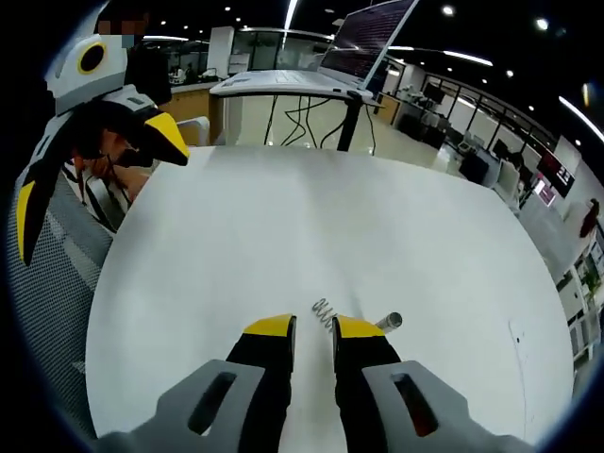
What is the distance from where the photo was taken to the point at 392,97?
3.827m

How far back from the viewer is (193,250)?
0.612 ft

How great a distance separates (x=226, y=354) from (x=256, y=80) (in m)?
0.391

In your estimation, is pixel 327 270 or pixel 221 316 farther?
pixel 327 270

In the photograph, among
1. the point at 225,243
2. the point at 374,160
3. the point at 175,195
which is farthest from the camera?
the point at 374,160

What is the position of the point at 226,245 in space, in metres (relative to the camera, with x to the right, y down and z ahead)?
(-0.089, 0.016, 0.199)

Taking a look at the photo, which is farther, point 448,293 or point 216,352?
point 448,293

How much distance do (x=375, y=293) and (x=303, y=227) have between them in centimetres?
11.1

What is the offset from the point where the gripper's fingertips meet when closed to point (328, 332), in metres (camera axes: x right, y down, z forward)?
(0.012, 0.027, 0.033)

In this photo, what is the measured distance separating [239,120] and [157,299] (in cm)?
247.1

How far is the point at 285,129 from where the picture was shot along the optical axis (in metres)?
2.539

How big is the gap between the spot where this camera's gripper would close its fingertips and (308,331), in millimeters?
40

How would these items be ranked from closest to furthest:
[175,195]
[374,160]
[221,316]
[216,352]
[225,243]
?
[216,352]
[221,316]
[225,243]
[175,195]
[374,160]

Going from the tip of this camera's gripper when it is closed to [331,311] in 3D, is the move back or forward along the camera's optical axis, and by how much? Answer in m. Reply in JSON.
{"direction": "forward", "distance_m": 0.046}

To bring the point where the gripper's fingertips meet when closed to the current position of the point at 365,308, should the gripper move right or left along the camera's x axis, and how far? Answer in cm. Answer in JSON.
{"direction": "right", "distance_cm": 5.0}

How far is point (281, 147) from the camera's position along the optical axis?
38.2 cm

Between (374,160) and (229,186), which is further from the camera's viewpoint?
(374,160)

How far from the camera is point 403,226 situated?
0.910 ft

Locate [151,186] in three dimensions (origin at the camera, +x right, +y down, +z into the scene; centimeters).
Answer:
(-25.4, -7.1, 24.0)

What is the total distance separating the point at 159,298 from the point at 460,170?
4.997 meters

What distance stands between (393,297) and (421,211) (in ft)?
0.649

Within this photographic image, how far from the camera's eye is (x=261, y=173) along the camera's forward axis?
303 mm

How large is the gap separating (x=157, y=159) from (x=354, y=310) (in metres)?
0.205

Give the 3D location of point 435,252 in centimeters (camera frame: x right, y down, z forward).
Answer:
(18.6, 3.2, 25.4)

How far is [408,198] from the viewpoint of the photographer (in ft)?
1.112

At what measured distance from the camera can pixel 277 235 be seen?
0.732 ft

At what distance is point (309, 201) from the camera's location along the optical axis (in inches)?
10.81
